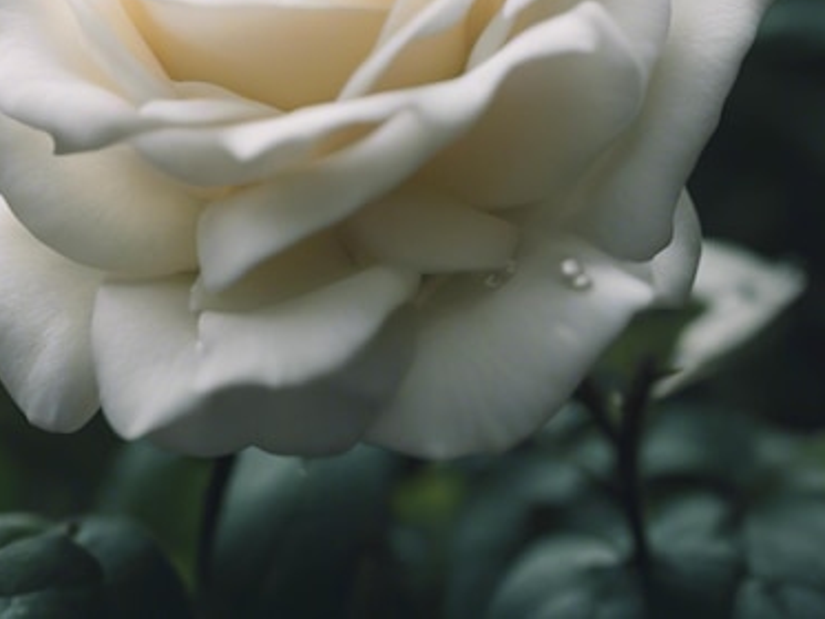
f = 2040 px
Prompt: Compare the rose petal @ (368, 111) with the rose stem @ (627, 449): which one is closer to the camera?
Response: the rose petal

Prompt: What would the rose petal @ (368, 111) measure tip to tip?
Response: ~5.0 cm

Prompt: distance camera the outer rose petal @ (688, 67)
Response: ~22.9 cm

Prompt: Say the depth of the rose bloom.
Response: ~23.0 cm

